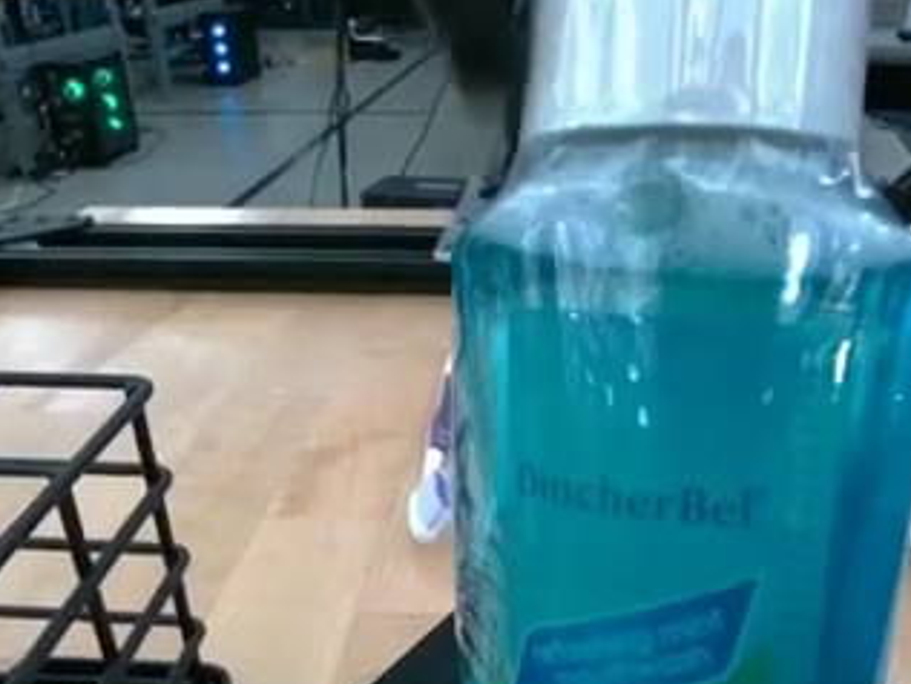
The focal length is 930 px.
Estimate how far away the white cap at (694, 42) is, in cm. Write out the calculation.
True size: about 2.2 cm
Endpoints: (533, 41), (864, 44)
Size in the image = sqrt((864 - 533)^2 + (44 - 41)^2) = 331 px
Depth = focal length * true size / size in the image = 930 * 2.2 / 331 = 6.2 cm
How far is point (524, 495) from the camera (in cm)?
6.2
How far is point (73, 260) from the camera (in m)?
0.555
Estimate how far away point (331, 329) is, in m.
0.497
